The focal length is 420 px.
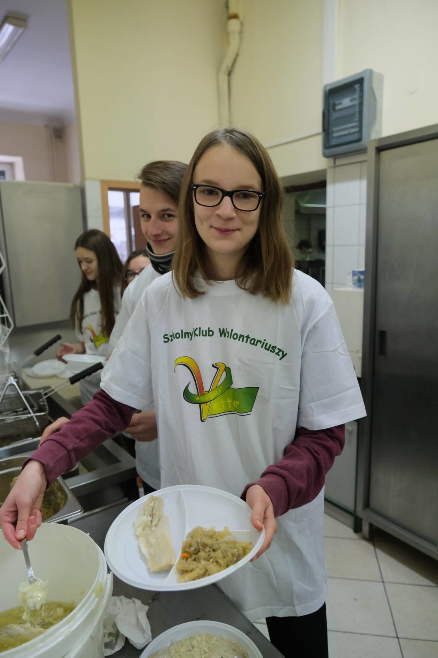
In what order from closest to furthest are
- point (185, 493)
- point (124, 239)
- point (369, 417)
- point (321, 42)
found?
1. point (185, 493)
2. point (369, 417)
3. point (321, 42)
4. point (124, 239)

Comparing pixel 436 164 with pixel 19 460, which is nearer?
pixel 19 460

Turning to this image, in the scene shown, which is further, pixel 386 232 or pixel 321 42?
pixel 321 42

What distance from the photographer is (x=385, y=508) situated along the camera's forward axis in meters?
2.16

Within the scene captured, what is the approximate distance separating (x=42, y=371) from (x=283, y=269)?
2.04 meters

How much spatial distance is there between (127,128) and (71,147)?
312 cm

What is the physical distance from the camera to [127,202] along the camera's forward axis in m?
2.96

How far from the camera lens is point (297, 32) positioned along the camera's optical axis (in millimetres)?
2652

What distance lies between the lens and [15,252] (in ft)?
8.46

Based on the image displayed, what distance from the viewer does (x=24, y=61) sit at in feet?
11.9

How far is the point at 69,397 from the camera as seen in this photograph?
8.17ft

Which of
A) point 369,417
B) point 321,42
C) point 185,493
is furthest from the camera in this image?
point 321,42

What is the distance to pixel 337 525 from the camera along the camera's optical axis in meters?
2.44

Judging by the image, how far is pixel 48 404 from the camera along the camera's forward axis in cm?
183

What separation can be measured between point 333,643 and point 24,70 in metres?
4.71

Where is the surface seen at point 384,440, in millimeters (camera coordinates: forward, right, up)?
(2094, 819, -550)

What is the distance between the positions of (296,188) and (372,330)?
1.45 metres

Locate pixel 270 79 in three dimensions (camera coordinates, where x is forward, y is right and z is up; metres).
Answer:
(2.87, 0.35, 1.69)

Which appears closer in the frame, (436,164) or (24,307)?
(436,164)

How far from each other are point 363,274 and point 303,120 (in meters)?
1.16

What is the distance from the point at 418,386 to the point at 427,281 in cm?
47

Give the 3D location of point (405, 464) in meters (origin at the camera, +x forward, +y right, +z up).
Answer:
(2.02, 0.89, -0.65)

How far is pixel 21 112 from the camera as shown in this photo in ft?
16.5
